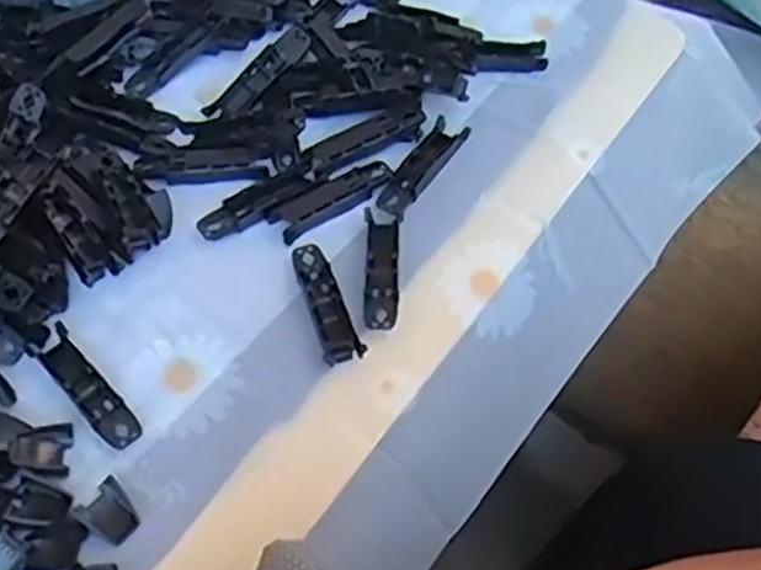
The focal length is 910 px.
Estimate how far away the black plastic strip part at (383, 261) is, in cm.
41.5
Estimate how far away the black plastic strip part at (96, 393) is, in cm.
37.7
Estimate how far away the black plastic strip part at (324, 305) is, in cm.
40.6
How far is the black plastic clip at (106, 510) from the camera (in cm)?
34.7
